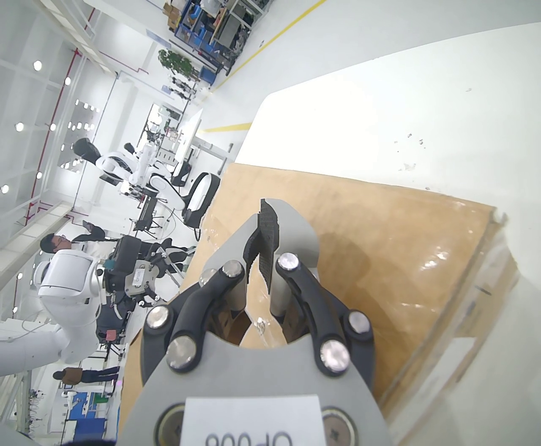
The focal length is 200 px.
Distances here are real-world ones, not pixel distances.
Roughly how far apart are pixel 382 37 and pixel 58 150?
7.632m

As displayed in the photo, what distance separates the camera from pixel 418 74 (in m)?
0.261

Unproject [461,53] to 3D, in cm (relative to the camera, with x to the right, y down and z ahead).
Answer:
(24.0, -19.8, 21.6)

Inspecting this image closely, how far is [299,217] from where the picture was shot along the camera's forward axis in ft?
0.344

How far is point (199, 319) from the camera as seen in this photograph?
0.214 feet

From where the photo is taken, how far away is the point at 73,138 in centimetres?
529.3

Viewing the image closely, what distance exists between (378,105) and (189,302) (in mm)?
371

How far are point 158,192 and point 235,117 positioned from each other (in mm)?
1652

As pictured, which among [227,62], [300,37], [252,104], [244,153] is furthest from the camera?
[227,62]

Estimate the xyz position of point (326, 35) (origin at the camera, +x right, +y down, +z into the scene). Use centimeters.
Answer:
(52.9, -156.3, 166.2)

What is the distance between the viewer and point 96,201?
18.480ft

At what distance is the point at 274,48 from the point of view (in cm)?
258.5

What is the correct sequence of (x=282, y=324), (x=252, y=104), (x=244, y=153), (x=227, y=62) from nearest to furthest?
(x=282, y=324)
(x=244, y=153)
(x=252, y=104)
(x=227, y=62)

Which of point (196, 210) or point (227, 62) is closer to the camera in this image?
point (196, 210)

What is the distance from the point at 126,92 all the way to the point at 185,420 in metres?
7.577

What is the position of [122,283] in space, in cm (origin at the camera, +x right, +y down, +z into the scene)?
(-28.4, 13.5, 39.2)

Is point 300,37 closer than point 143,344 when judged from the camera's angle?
No

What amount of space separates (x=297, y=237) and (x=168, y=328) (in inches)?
2.45

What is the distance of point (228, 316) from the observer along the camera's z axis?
84mm

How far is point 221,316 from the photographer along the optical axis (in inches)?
3.09

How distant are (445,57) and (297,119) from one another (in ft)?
1.008

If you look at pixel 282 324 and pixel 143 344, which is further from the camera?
pixel 282 324

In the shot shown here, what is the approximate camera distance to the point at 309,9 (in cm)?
206.2
